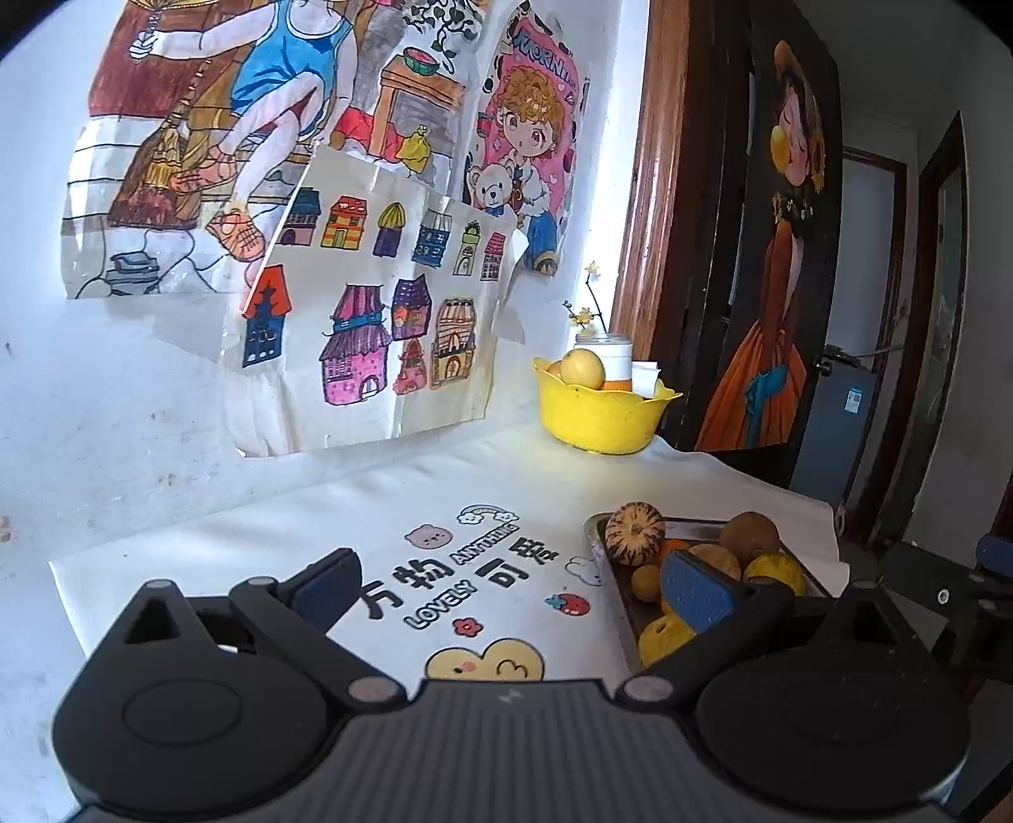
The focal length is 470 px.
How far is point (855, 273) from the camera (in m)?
1.779
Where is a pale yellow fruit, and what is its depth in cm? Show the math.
Pixel: (582, 367)
Opposite edges: (560, 363), (605, 372)
Apparent size = √((605 - 560)² + (372 - 363)²) = 46 px
Actual size ≈ 5.7 cm
Depth = focal length · actual size / apparent size = 470 · 5.7 / 46 = 58.2 cm
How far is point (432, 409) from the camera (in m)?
0.518
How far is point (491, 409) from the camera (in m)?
0.639
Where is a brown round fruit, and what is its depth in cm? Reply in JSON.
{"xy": [749, 537], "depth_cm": 35.7}
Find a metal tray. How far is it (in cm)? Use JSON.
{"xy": [594, 528], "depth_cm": 40.0}
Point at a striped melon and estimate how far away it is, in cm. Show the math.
Pixel: (635, 533)
Opposite edges: (604, 534), (665, 534)
Apparent size = 665 - 604 = 61 px
Actual size ≈ 4.8 cm
Depth = focal length · actual size / apparent size = 470 · 4.8 / 61 = 37.0 cm
